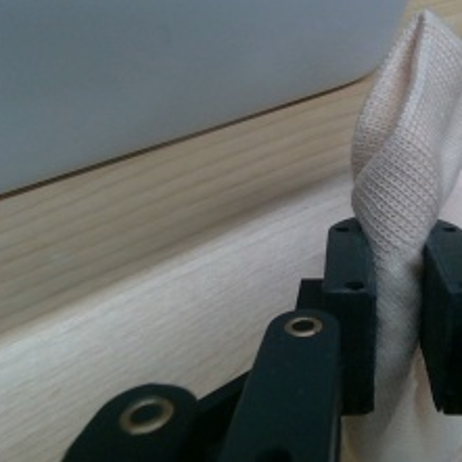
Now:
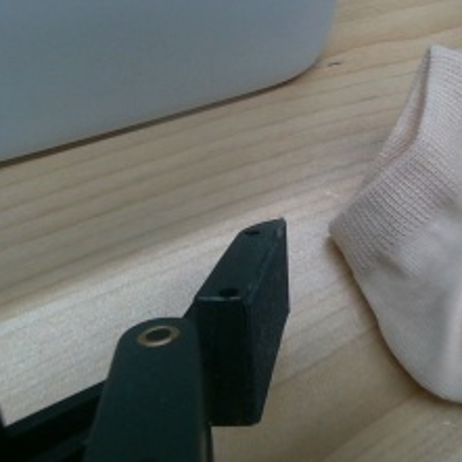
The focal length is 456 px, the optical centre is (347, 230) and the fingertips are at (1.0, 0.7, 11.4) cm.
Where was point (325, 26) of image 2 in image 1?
[392, 33]
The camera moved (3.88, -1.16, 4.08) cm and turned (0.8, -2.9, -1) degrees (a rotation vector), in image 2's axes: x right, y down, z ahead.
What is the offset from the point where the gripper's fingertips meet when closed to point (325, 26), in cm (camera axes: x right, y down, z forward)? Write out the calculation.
Same point in image 1: (392, 33)
Lens distortion: small
With the camera's turn undone = (392, 33) rotated by (-0.8, 2.9, 1) degrees = (418, 40)
Disparity in x = 418 - 325 = 93 px
Pixels from centre = 418 - 347 = 71 px
Depth = (focal length * move right - pixels from centre * move ahead) / disparity = (456 * 3.88 - 71 * 4.08) / 93 = (1769.28 - 289.68) / 93 = 1479.6 / 93 = 15.9 cm
Right of the camera = (x - centre x) * depth / focal length = (325 - 347) * 15.9 / 456 = -0.8 cm
Down from the camera = (y - centre y) * depth / focal length = (26 - 230) * 15.9 / 456 = -7.1 cm
Offset = (right, down, depth) - fingertips = (-0.8, -7.1, 15.9) - (1.0, 0.7, 11.4) = (-1.8, -7.8, 4.5) cm
If I closed now, would that point be between the fingertips? no
